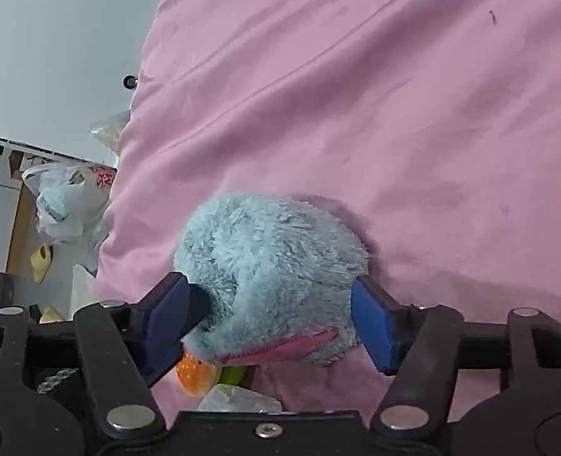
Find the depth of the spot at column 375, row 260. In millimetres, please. Approximately 184 mm.
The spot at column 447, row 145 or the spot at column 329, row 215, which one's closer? Going with the spot at column 447, row 145.
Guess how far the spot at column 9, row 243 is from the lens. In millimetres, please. It's 2068 mm away.
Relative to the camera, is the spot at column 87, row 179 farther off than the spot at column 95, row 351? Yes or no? yes
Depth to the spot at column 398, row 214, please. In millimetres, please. It's roughly 178 mm from the lens.
